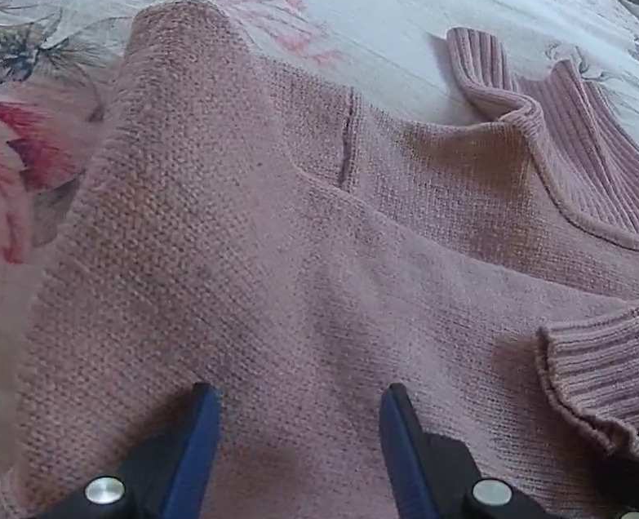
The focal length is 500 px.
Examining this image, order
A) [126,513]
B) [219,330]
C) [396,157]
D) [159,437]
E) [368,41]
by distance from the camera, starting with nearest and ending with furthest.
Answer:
[126,513]
[159,437]
[219,330]
[396,157]
[368,41]

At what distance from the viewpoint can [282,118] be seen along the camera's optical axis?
0.185m

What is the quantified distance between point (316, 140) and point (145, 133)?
91 millimetres

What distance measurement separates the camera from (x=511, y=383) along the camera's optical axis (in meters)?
0.176

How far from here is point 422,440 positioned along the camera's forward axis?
0.096 metres

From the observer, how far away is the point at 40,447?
0.087 m

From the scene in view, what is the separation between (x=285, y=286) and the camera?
0.144m

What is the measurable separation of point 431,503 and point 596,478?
0.410 ft

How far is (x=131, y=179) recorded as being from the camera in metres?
0.109

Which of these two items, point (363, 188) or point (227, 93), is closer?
point (227, 93)

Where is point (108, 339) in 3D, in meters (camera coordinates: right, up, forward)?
(-0.046, -0.017, 0.102)

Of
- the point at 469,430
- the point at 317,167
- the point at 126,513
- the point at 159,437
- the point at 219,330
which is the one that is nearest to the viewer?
the point at 126,513

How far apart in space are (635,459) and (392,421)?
0.108 metres

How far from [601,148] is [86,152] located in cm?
29.5

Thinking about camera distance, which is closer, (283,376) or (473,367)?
(283,376)

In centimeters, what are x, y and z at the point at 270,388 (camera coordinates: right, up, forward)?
(-1.3, -3.3, 12.7)

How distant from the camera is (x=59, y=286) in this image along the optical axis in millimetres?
99

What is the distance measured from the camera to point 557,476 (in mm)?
158

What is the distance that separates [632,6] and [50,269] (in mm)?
1022

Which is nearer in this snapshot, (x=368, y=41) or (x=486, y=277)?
(x=486, y=277)

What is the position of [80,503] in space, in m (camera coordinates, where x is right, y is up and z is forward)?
(-0.039, -0.040, 0.068)

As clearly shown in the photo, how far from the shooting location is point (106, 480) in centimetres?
7.5

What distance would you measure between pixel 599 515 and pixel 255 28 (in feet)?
0.831
